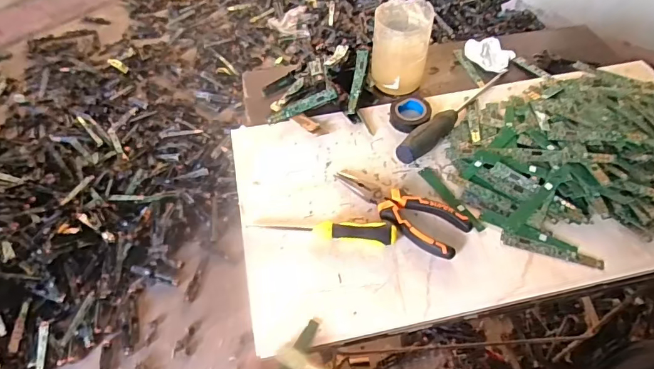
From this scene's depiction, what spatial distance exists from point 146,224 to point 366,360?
51.8cm

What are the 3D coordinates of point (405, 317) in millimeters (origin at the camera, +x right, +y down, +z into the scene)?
(73, 124, 414)

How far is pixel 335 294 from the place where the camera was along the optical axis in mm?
428

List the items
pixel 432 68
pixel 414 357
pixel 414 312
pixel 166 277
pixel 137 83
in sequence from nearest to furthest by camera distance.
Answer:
pixel 414 312, pixel 432 68, pixel 414 357, pixel 166 277, pixel 137 83

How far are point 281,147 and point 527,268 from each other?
0.302 m

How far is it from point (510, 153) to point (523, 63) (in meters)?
0.197

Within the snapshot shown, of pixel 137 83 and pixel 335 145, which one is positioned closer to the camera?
pixel 335 145

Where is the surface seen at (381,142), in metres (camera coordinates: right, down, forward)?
(0.067, -0.052, 0.549)

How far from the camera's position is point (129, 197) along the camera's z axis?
0.944m

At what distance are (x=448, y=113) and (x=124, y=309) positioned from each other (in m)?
0.702

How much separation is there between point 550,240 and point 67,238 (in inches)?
32.80

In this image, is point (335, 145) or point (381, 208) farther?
point (335, 145)

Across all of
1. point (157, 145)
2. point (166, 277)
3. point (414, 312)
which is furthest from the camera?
point (157, 145)

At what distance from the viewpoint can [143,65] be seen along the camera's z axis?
1.254 metres

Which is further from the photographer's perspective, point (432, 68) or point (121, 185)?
point (121, 185)

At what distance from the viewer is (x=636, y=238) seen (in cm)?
45.5

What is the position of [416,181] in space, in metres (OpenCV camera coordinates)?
(0.103, -0.004, 0.509)

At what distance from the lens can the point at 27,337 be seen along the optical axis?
31.64 inches

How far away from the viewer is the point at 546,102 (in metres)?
0.529

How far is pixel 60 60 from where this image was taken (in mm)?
1256

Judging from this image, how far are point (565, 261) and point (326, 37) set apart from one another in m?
1.039

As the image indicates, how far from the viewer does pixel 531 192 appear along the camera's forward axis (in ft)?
1.567

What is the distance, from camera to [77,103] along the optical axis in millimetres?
1149
